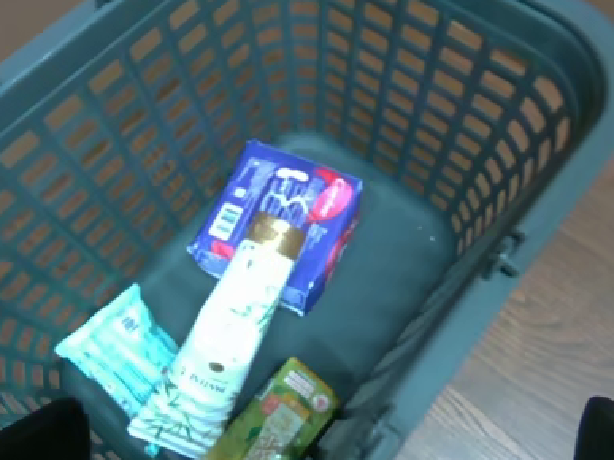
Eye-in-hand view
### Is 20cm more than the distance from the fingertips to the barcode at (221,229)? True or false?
false

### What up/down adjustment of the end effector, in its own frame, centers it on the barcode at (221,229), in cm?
12cm down

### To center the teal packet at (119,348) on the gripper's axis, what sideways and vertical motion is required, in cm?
18cm left, 20cm down

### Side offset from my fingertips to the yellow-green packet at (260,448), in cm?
5cm left

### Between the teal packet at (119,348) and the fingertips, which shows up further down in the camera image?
the fingertips

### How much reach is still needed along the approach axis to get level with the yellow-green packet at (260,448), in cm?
21cm

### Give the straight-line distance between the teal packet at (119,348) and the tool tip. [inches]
16in

